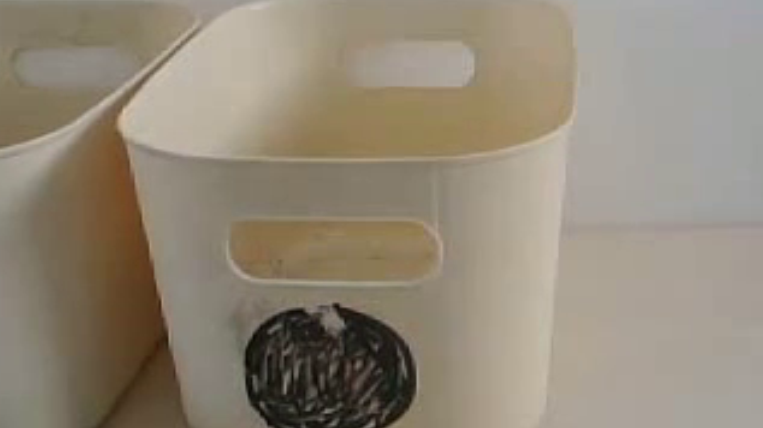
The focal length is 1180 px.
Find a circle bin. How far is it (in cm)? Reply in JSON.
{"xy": [383, 131], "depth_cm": 65.6}
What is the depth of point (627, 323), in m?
0.598
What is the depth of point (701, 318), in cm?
60.0
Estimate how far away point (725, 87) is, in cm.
65.3
